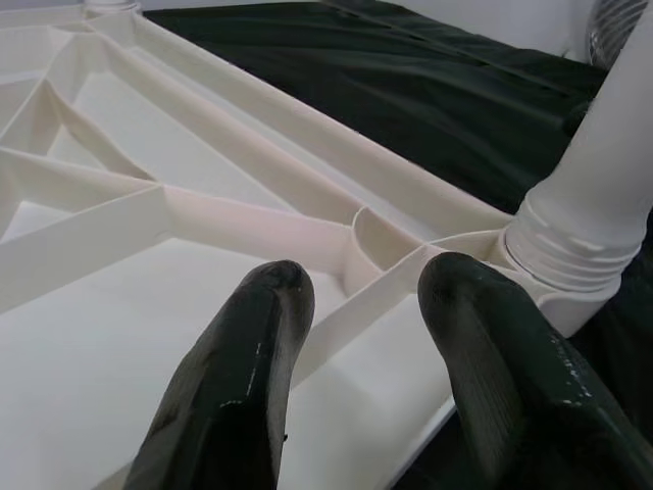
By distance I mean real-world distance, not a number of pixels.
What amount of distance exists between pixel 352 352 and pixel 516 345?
0.347 ft

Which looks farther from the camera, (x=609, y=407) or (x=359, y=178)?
(x=359, y=178)

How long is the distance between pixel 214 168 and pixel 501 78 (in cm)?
40.0

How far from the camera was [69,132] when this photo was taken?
0.875 feet

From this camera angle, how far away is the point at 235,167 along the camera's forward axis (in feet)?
0.861

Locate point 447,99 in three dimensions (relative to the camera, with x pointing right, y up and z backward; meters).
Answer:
(0.122, 0.149, -0.427)

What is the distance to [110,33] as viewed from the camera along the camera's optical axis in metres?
0.385

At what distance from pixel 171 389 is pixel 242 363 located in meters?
0.013

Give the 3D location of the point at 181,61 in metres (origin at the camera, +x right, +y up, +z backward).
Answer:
(-0.131, 0.161, -0.366)

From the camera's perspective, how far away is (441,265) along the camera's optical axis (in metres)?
0.092

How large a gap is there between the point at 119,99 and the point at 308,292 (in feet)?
1.006

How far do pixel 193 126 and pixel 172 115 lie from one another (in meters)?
0.029

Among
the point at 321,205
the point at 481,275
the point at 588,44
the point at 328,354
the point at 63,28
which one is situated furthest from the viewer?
the point at 588,44

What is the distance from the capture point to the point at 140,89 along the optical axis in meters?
0.335

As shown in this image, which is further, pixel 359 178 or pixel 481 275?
pixel 359 178

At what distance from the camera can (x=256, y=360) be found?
6.1cm

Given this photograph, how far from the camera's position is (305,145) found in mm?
284

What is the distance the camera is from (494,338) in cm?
6.6

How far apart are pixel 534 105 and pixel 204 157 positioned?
356 mm

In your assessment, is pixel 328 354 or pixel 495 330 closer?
pixel 495 330

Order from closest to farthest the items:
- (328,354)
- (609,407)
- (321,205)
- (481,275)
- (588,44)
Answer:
(609,407), (481,275), (328,354), (321,205), (588,44)

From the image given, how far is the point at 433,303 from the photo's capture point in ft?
0.309

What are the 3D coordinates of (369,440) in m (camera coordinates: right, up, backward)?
(0.013, -0.063, -0.133)
